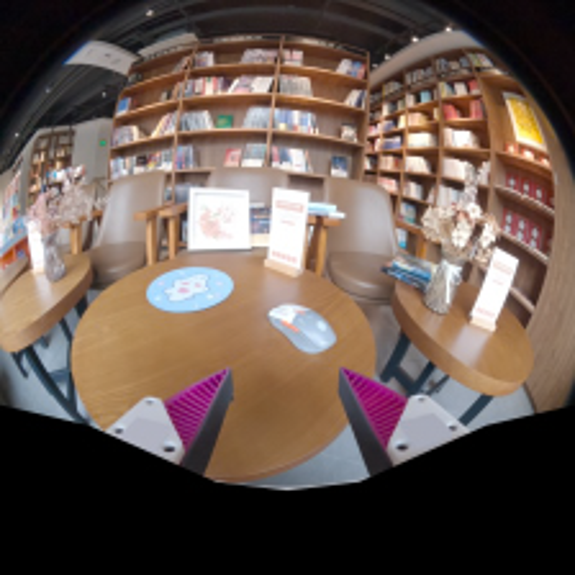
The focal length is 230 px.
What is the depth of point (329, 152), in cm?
194.8
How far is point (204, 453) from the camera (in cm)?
7.7
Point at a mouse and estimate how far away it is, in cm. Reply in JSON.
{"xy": [309, 332], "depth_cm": 34.5}
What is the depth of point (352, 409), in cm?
11.0
